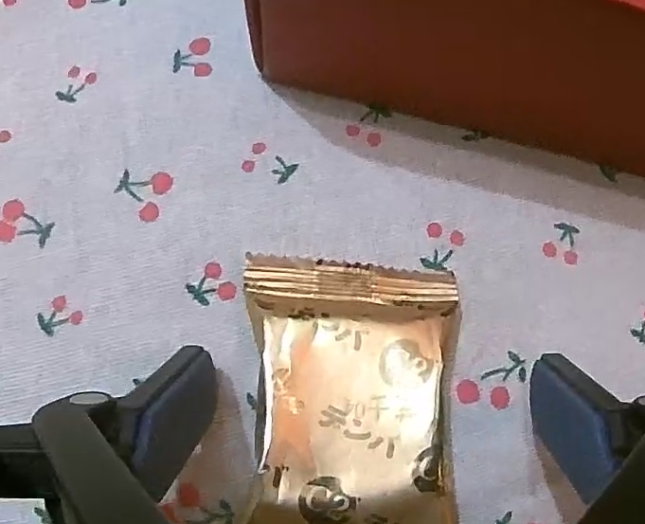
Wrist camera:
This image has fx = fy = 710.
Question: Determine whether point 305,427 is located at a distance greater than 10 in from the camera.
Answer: No

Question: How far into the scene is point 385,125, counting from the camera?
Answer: 7.4 in

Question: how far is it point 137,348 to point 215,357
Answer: 0.8 in

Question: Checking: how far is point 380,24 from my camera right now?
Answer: 6.0 in

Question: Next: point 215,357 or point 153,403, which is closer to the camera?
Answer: Point 153,403

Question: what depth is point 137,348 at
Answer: 6.6 in

